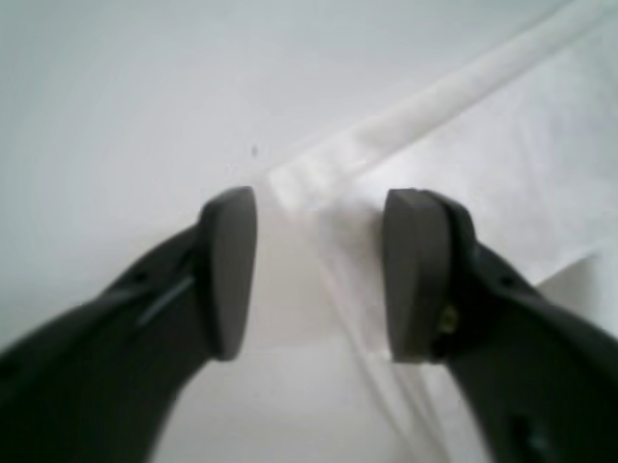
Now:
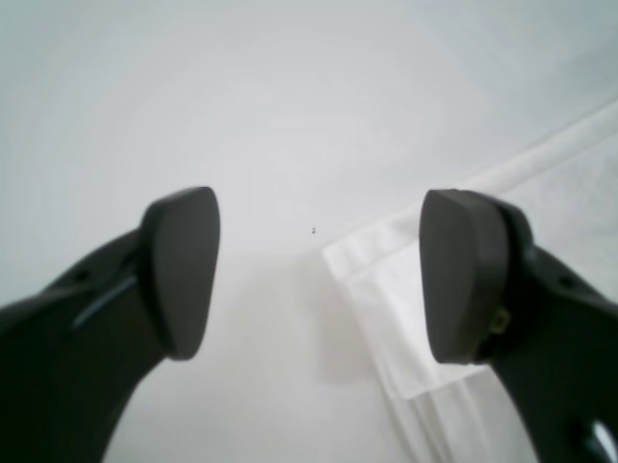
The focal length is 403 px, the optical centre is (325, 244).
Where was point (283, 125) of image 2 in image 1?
[207, 9]
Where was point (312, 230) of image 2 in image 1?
[254, 151]
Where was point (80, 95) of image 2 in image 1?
out of view
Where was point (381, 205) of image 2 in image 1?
[341, 112]
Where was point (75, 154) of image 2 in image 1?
out of view
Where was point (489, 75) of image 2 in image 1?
out of view
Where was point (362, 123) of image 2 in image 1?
[311, 1]
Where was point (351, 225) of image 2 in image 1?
[304, 140]
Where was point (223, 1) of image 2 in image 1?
out of view
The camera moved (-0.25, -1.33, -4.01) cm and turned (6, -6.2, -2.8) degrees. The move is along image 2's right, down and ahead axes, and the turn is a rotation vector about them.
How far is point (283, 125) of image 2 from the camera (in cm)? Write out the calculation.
Same point in image 1: (207, 9)
Lens distortion: small
Without the rotation = (207, 9) rotated by (-6, 6.2, 2.8) degrees = (268, 63)
Shift in y = 63 − 125 = -62 px
Pixels from centre = 63 − 244 = -181 px
Depth = (focal length × move down − pixels from centre × move ahead) / shift = (403 × (-1.33) − (-181) × (-4.01)) / (-62) = (-535.99 − 725.81) / (-62) = -1261.8 / (-62) = 20.4 cm
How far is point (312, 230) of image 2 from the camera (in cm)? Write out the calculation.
Same point in image 1: (254, 151)
Lens distortion: small
Without the rotation = (254, 151) rotated by (-6, 6.2, 2.8) degrees = (303, 193)
Shift in y = 193 − 230 = -37 px
Pixels from centre = 193 − 244 = -51 px
Depth = (focal length × move down − pixels from centre × move ahead) / shift = (403 × (-1.33) − (-51) × (-4.01)) / (-37) = (-535.99 − 204.51) / (-37) = -740.5 / (-37) = 20.0 cm
